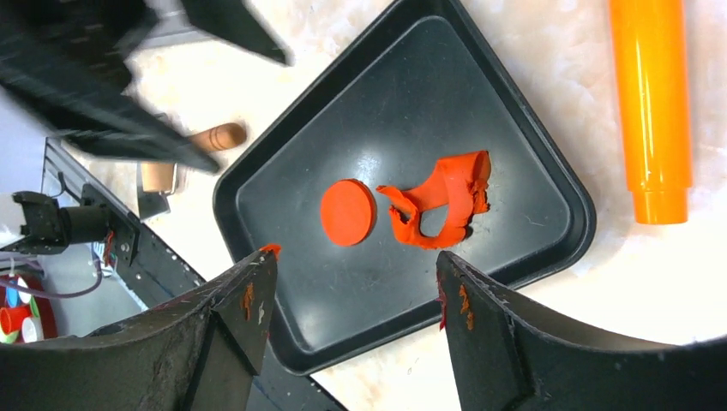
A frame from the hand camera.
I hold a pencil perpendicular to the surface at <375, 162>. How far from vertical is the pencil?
0°

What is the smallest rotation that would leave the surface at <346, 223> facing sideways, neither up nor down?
88°

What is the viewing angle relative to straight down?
33°

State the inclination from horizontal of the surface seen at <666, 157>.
13°

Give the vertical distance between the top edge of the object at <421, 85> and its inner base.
2.4 cm

